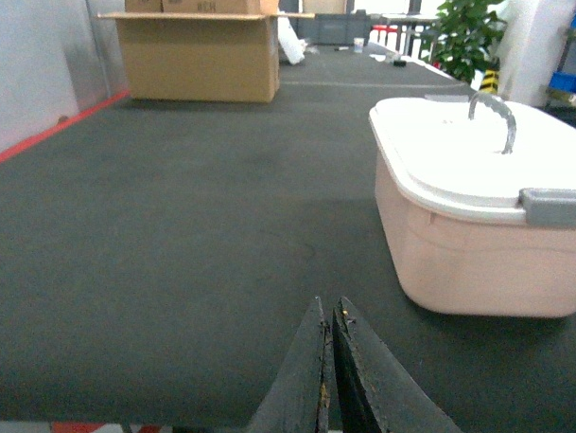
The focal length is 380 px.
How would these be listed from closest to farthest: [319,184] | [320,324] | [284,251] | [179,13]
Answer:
[320,324] < [284,251] < [319,184] < [179,13]

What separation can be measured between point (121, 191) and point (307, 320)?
643 mm

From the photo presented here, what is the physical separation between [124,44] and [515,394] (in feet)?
4.146

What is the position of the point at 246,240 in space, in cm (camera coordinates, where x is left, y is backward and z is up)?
(5.7, -52.3, -3.3)

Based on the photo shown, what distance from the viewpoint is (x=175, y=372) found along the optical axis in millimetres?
348

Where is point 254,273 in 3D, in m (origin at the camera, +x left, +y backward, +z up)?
(0.040, -0.459, -0.069)

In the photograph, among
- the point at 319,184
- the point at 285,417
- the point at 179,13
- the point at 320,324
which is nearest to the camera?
the point at 285,417

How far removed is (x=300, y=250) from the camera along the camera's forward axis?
501mm

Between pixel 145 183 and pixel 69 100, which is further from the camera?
pixel 69 100

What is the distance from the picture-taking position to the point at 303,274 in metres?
0.459

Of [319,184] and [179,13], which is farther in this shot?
[179,13]

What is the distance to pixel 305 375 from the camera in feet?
0.230

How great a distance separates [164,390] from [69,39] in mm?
1092

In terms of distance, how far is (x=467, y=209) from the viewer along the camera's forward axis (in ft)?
0.967

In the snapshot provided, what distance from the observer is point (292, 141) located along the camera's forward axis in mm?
896

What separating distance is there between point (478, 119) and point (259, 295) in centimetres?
35.0

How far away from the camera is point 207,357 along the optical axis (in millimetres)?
358

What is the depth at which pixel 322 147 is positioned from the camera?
0.863 m

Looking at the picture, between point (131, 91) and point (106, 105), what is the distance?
0.305 ft

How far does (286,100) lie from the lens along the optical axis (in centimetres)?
126.1

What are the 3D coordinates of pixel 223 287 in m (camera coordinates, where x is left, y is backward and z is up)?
(0.074, -0.439, -0.082)

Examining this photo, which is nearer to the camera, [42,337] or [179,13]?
[42,337]

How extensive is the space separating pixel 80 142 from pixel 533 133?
0.883m
